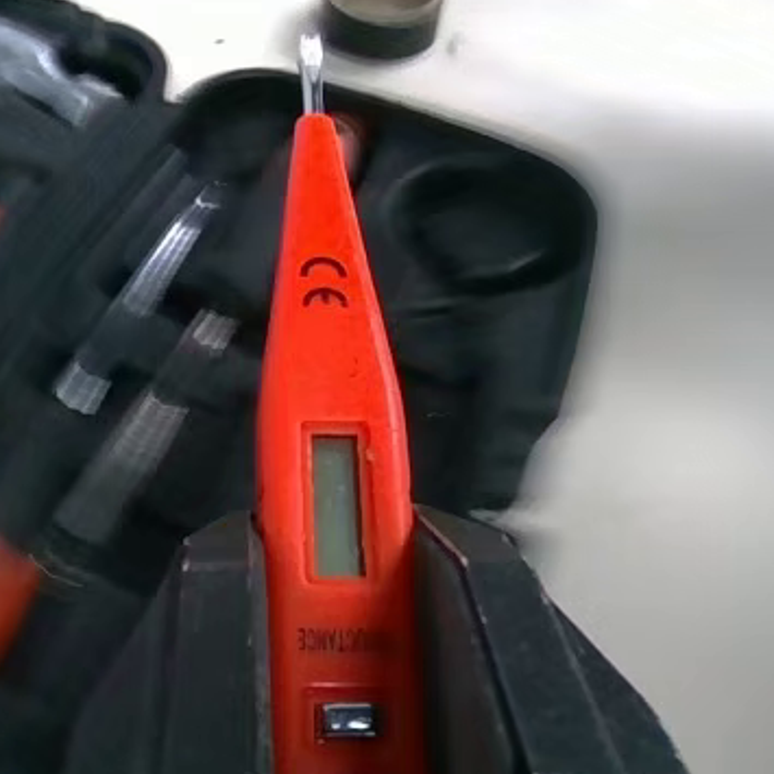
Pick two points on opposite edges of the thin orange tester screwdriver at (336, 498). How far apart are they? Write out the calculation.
Real size ≈ 1.6 cm
Edges: (257, 502), (407, 496)
Apparent size = √((407 - 257)² + (502 - 496)²) = 150 px
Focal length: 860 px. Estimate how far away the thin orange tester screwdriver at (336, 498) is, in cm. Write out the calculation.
Distance = focal length · real size / apparent size = 860 · 1.6 / 150 = 9.2 cm
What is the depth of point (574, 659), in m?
0.067
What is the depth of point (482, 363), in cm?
22.5
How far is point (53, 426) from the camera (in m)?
0.195
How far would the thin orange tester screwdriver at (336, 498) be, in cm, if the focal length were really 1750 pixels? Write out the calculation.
Distance = focal length · real size / apparent size = 1750 · 1.6 / 150 = 18.7 cm
